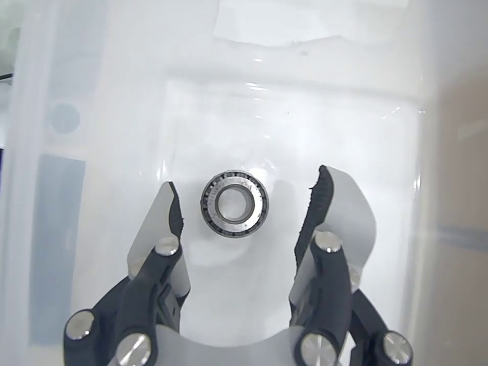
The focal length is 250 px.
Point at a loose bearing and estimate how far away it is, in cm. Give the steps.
Location: (235, 203)
Edge pixels: (200, 204), (268, 204)
Span in pixels = 268 - 200 = 68 px
Real span: about 3.9 cm
Distance from the camera = focal length * real span / span in pixels = 250 * 3.9 / 68 = 14.3 cm
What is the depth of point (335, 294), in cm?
6.8
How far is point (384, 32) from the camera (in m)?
0.157
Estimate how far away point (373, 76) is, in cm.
15.4
